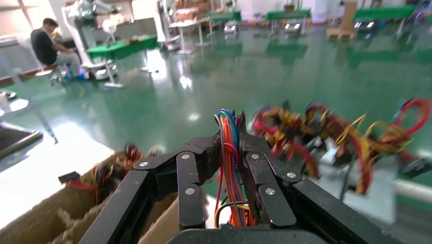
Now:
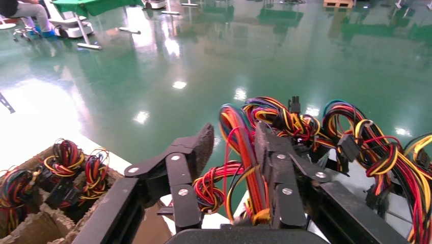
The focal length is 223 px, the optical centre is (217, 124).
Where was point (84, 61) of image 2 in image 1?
[109, 99]
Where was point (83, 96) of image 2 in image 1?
[108, 129]
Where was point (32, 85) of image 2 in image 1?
[65, 121]
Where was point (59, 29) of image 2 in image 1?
[89, 72]
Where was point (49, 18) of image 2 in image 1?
[81, 64]
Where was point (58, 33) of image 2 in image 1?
[87, 76]
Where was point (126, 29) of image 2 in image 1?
[146, 69]
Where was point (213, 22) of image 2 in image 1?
[223, 58]
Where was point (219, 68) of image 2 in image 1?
[232, 99]
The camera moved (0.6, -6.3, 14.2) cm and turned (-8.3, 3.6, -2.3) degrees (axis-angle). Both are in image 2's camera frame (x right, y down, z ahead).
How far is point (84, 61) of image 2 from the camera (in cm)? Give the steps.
In image 1: (109, 99)
Lens distortion: small
With the camera's turn undone = (109, 99) rotated by (8.3, -3.6, 2.3) degrees = (89, 59)
Disparity in x = 89 - 84 = 5 px, too small to triangulate
Depth by eye: about 318.2 cm
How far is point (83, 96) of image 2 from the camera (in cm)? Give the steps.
In image 1: (108, 129)
Lens distortion: small
With the camera's turn undone = (108, 129) rotated by (8.3, -3.6, 2.3) degrees = (90, 91)
Disparity in x = 90 - 83 = 7 px, too small to triangulate
Depth by eye: about 248.6 cm
